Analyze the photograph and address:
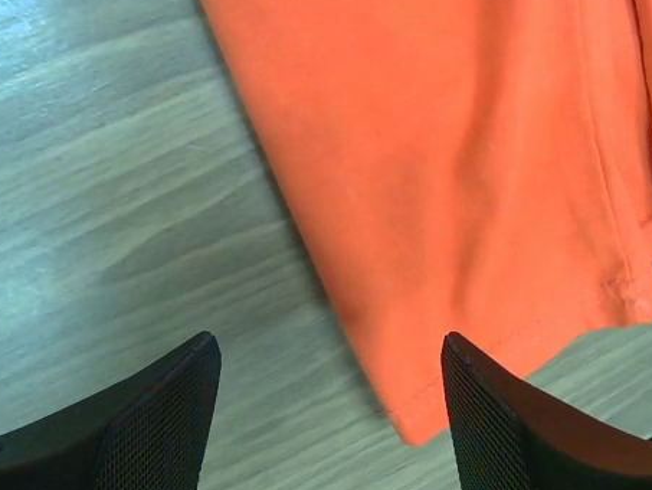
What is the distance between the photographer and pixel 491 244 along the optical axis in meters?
0.179

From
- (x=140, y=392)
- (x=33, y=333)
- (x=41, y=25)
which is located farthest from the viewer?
(x=33, y=333)

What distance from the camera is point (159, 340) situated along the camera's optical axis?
0.553 ft

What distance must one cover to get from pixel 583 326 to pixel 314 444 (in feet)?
0.345

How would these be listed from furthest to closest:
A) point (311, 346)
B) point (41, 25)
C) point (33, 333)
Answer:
point (311, 346) > point (33, 333) > point (41, 25)

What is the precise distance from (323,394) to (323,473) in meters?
0.035

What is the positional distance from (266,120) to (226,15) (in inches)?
1.04

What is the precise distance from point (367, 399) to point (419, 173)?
0.084 meters

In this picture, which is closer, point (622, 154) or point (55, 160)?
point (55, 160)

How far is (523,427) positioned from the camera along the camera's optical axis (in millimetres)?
81

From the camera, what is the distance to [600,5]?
0.565 ft

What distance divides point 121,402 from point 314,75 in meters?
0.095

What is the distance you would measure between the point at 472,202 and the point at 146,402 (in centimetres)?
11.5

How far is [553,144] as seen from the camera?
7.10 inches

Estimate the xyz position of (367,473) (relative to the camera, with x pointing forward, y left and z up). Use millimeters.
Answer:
(211, -16, -88)

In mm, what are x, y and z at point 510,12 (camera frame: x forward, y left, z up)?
(161, -53, 66)

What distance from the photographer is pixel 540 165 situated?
182 mm

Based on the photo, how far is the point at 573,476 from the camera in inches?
2.33

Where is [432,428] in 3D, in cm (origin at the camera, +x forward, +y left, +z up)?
(19.1, -3.7, -6.4)

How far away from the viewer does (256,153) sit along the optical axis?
0.158 metres

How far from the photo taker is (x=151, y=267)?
0.527 ft

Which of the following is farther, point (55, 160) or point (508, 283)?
point (508, 283)

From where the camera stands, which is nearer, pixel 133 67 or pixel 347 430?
pixel 133 67
